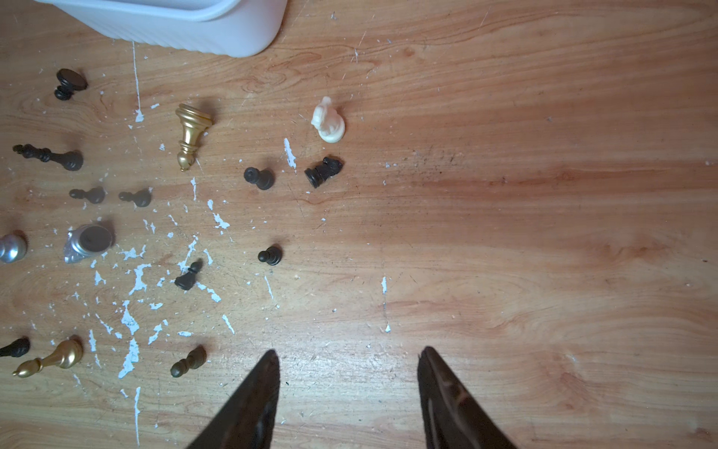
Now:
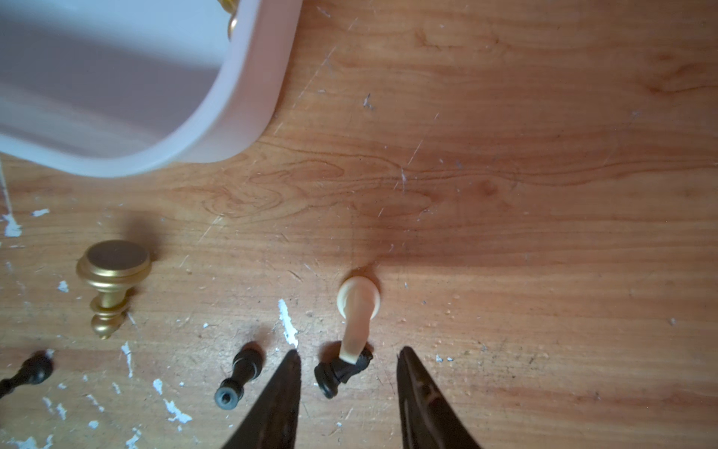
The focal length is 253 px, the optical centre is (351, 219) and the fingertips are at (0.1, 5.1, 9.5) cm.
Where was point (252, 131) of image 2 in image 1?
[267, 29]
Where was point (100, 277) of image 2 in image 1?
[187, 113]
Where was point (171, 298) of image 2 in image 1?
[221, 145]
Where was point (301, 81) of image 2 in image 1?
[295, 12]
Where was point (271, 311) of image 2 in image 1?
[279, 146]
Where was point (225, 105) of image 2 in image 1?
out of view
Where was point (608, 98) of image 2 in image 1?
out of view
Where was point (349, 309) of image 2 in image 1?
[326, 134]
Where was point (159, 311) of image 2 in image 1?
[214, 155]
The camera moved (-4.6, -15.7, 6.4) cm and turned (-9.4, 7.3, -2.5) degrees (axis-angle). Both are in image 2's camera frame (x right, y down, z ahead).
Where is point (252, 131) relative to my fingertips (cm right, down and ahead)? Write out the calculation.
In image 1: (267, 29)
Lens distortion: small, but non-square pixels can throw off triangulation
Estimated depth ≈ 12.2 cm
Right of the camera ≈ -4.8 cm
Down from the camera ≈ -3.9 cm
Offset = (right, down, depth) - fingertips = (-4.8, -3.9, 12.2) - (0.1, 5.1, 9.5) = (-4.9, -9.0, 2.7) cm
Would the fingertips close on that exact spot? no
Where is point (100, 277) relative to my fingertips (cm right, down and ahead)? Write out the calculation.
In image 1: (187, 113)
Lens distortion: small
Corrected for the turn = (187, 113) rotated by (9.4, -7.3, 2.5) degrees = (124, 36)
Shift in y = 36 - 277 = -241 px
Pixels from centre = 36 - 219 = -183 px
Depth = (focal length * move down - pixels from centre * move ahead) / shift = (253 * (-15.7) - (-183) * 6.4) / (-241) = (-3972.1 - (-1171.2)) / (-241) = -2800.9 / (-241) = 11.6 cm
Right of the camera ≈ -11.5 cm
Down from the camera ≈ 2.5 cm
Offset = (right, down, depth) - fingertips = (-11.5, 2.5, 11.6) - (0.1, 5.1, 9.5) = (-11.6, -2.6, 2.1) cm
Would the fingertips close on that exact spot? no
